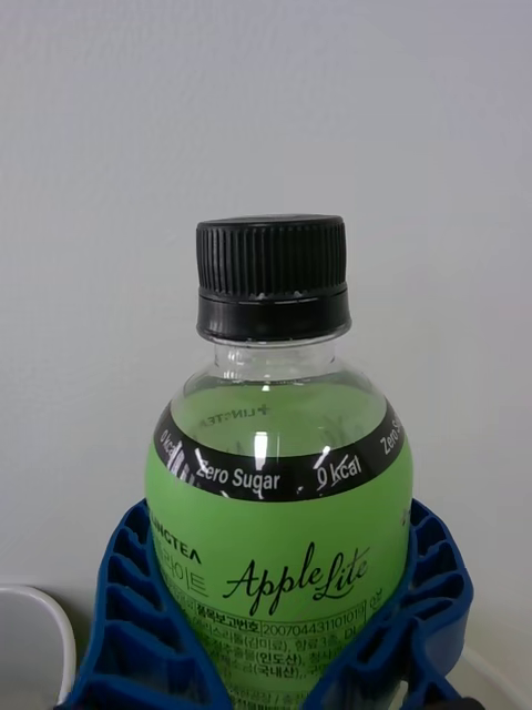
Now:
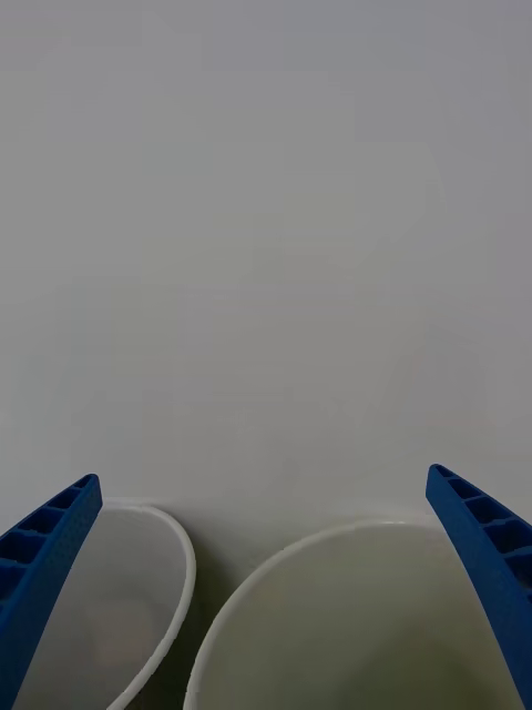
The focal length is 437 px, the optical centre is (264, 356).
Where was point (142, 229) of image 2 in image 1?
out of view
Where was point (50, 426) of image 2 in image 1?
out of view
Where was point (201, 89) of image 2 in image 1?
[33, 75]
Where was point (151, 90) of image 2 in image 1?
out of view
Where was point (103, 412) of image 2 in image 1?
out of view
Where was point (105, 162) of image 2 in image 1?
out of view
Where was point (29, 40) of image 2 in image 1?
out of view
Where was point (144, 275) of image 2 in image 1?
out of view
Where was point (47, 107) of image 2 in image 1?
out of view
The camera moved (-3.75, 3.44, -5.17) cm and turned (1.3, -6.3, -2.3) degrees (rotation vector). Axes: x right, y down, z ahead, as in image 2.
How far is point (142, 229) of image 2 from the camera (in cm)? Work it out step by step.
Match in image 1: out of view, so can't triangulate
Estimated depth ≈ 27.7 cm
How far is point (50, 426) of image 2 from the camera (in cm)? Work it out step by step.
Match in image 1: out of view, so can't triangulate
Estimated depth ≈ 35.3 cm
